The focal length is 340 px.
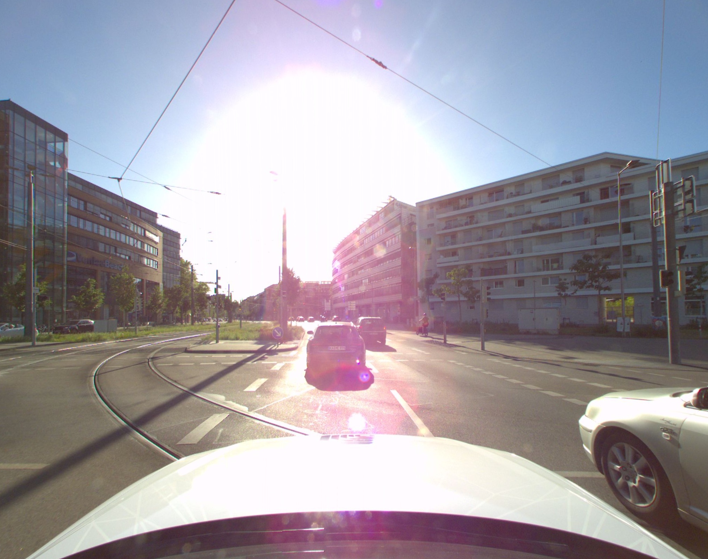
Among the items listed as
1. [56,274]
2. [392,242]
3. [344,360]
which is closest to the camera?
[344,360]

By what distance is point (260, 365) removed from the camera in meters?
10.9

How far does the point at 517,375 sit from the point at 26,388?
1192 centimetres

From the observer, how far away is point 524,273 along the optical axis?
161 feet

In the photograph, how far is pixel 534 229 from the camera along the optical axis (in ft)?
160

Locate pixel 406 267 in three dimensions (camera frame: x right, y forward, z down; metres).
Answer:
(10.14, 65.65, -2.07)

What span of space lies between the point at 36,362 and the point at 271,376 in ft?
35.9

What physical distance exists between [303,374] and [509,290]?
157ft

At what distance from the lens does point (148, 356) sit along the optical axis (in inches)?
561

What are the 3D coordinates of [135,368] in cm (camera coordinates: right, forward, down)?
(-696, 1034, 281)

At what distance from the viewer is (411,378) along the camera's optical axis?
8.49m

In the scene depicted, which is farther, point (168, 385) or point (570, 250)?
point (570, 250)

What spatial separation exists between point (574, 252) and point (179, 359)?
48239mm

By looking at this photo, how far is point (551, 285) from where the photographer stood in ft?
155

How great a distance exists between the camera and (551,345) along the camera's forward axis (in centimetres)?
1804

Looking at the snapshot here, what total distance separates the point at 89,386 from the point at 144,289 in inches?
3108

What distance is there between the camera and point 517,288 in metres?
50.2

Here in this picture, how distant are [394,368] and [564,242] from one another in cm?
4627

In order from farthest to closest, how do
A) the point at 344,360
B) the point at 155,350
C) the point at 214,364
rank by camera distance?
the point at 155,350, the point at 214,364, the point at 344,360

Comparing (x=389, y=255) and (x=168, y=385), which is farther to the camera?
(x=389, y=255)

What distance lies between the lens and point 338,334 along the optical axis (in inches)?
377

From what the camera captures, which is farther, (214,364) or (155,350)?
(155,350)

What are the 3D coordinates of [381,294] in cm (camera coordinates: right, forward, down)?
(599, 7340, 335)
